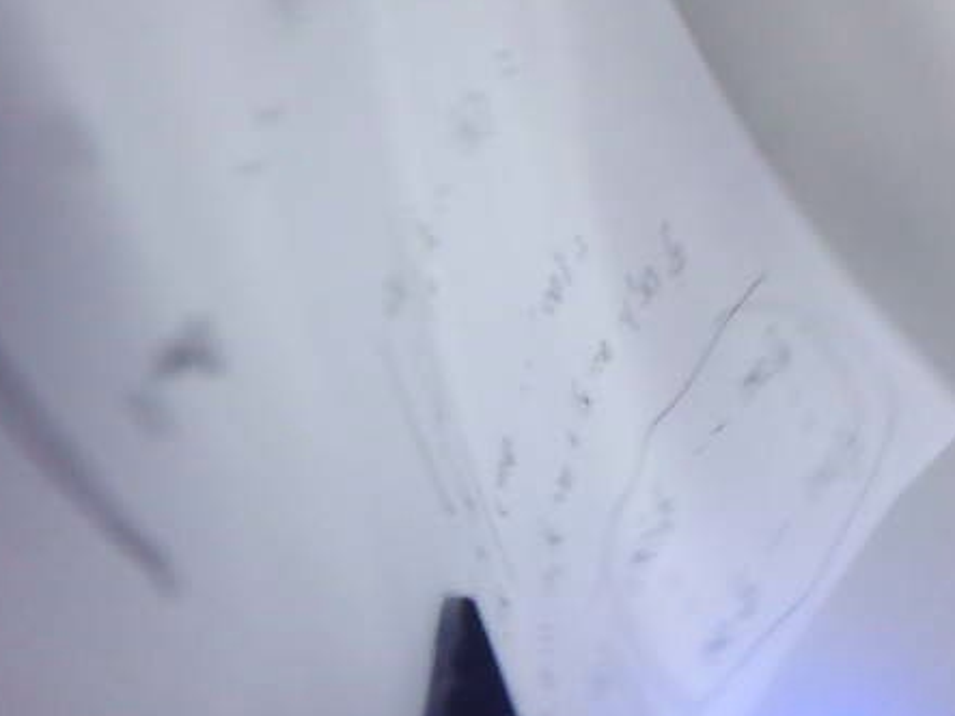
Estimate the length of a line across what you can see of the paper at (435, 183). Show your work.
Physical size ≈ 16.3 cm
Opposite edges: (52, 405), (688, 37)
Size in the image = sqrt((688 - 52)^2 + (405 - 37)^2) = 735 px
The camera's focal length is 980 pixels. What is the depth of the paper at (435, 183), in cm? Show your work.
Depth = focal length * physical size / size in the image = 980 * 16.3 / 735 = 21.7 cm
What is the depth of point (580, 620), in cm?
21.7
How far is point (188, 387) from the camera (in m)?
0.19
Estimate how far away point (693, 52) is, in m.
0.24
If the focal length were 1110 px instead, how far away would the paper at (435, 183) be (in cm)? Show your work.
Depth = focal length * physical size / size in the image = 1110 * 16.3 / 735 = 24.6 cm
